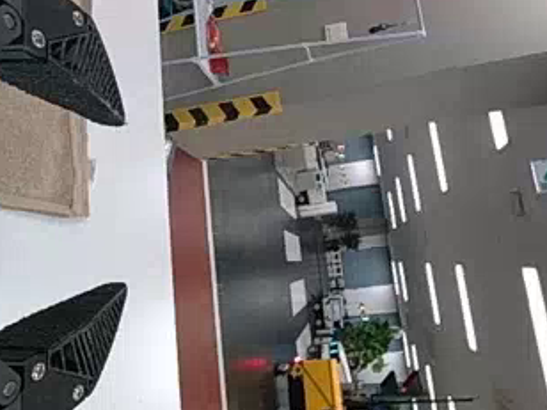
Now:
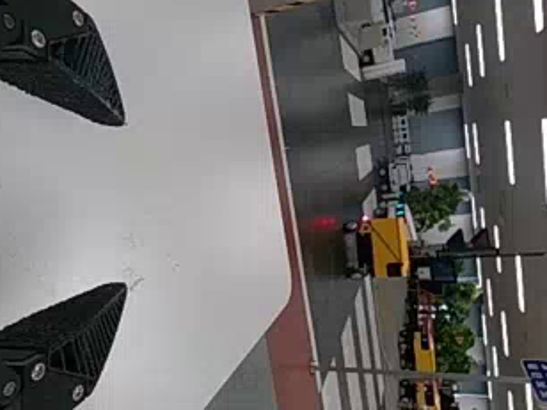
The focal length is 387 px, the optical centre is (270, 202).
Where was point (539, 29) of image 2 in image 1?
[444, 189]
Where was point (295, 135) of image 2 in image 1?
[230, 270]
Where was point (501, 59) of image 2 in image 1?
[418, 210]
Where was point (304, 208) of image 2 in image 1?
[233, 349]
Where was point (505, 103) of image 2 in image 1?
[424, 248]
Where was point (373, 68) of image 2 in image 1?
[308, 207]
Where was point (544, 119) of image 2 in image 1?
[458, 265]
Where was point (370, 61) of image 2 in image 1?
[305, 201]
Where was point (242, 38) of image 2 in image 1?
[157, 233]
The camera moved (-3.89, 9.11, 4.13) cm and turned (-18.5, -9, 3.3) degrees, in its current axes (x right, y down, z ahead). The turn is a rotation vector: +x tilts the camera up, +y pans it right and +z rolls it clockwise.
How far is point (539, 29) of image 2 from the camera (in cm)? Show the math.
Same point in image 1: (444, 189)
Lens distortion: small
With the camera's turn undone = (444, 189) rotated by (18.5, 9, -3.3) degrees = (536, 36)
Shift in y = 36 - 29 = 7 px, too small to triangulate
Depth by eye ≈ 516.2 cm
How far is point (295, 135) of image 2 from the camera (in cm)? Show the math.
Same point in image 1: (230, 270)
Lens distortion: small
With the camera's turn undone = (230, 270) rotated by (18.5, 9, -3.3) degrees = (292, 144)
Shift in y = 144 - 135 = 9 px, too small to triangulate
Depth by eye ≈ 347.5 cm
